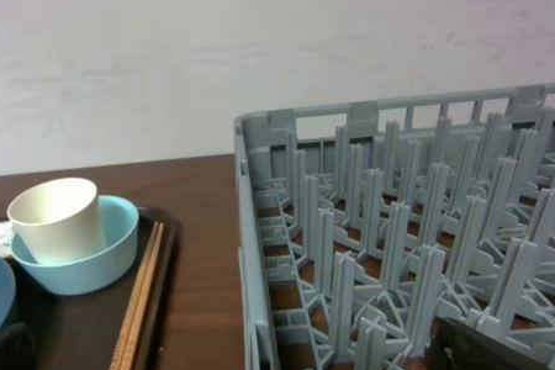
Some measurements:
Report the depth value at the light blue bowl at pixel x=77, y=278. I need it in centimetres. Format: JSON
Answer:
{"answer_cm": 34.5}
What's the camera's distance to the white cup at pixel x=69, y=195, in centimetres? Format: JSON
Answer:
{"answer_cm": 36.5}
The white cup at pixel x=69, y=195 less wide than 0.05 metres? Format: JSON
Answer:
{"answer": false}
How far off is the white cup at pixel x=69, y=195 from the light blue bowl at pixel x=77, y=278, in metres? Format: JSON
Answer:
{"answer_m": 0.076}
